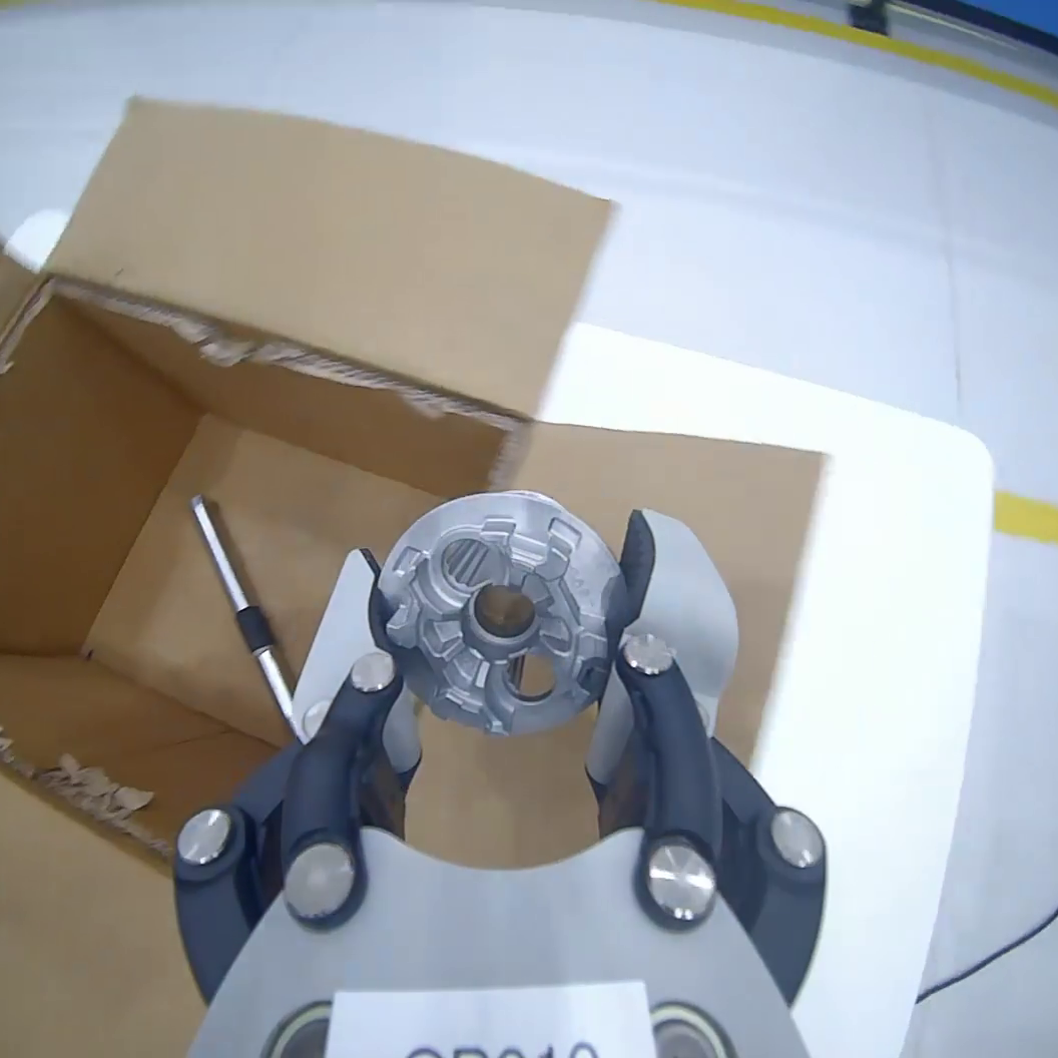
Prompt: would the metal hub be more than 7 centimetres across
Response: No.

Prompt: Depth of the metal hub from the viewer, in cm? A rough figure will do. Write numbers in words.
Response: Eleven centimetres.

